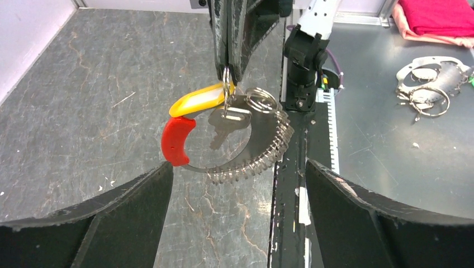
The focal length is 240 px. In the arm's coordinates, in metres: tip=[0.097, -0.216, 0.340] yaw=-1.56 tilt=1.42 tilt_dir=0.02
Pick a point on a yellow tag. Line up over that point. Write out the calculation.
Yellow tag: pixel (196, 103)
Spot straight below the gripper: (249, 239)
Error right in the image ≈ -0.023 m
Error up in the image ≈ 0.027 m
Image right, in the arm's axes = (cos(yaw), sin(yaw)) = (cos(-1.56), sin(-1.56)) = (0.011, -1.000)
Image up, in the arm's axes = (-sin(yaw), cos(yaw)) = (1.000, 0.011)
Move = error right · image right + error up · image up = -0.023 · (0.011, -1.000) + 0.027 · (1.000, 0.011) = (0.027, 0.023) m
New position = tip + move = (0.097, -0.216) + (0.027, 0.023) = (0.124, -0.193) m
Distance to move = √(0.027² + 0.023²) = 0.035 m
Lined up already (within 0.02 m)? 0.035 ≥ 0.02, so no
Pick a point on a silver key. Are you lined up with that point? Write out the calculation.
Silver key: pixel (229, 123)
Spot straight below the gripper: (249, 239)
Error right in the image ≈ -0.004 m
Error up in the image ≈ 0.018 m
Image right, in the arm's axes = (cos(yaw), sin(yaw)) = (cos(-1.56), sin(-1.56)) = (0.011, -1.000)
Image up, in the arm's axes = (-sin(yaw), cos(yaw)) = (1.000, 0.011)
Move = error right · image right + error up · image up = -0.004 · (0.011, -1.000) + 0.018 · (1.000, 0.011) = (0.018, 0.004) m
New position = tip + move = (0.097, -0.216) + (0.018, 0.004) = (0.115, -0.212) m
Distance to move = √(0.018² + 0.004²) = 0.018 m
Lined up (within 0.02 m)? 0.018 < 0.02, so yes
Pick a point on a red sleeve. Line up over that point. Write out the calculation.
Red sleeve: pixel (178, 140)
Spot straight below the gripper: (249, 239)
Error right in the image ≈ -0.042 m
Error up in the image ≈ 0.022 m
Image right, in the arm's axes = (cos(yaw), sin(yaw)) = (cos(-1.56), sin(-1.56)) = (0.011, -1.000)
Image up, in the arm's axes = (-sin(yaw), cos(yaw)) = (1.000, 0.011)
Move = error right · image right + error up · image up = -0.042 · (0.011, -1.000) + 0.022 · (1.000, 0.011) = (0.022, 0.042) m
New position = tip + move = (0.097, -0.216) + (0.022, 0.042) = (0.119, -0.174) m
Distance to move = √(0.022² + 0.042²) = 0.047 m
Lined up already (within 0.02 m)? 0.047 ≥ 0.02, so no
